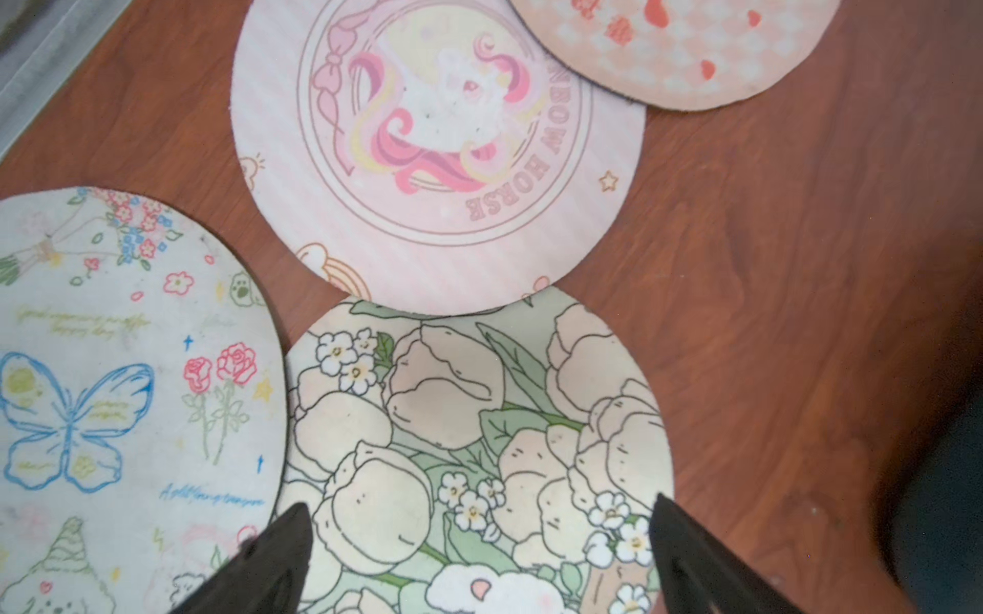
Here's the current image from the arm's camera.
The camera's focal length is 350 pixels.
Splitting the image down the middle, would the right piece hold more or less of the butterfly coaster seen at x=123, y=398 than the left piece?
Less.
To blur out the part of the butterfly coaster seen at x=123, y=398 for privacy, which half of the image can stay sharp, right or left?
Right.
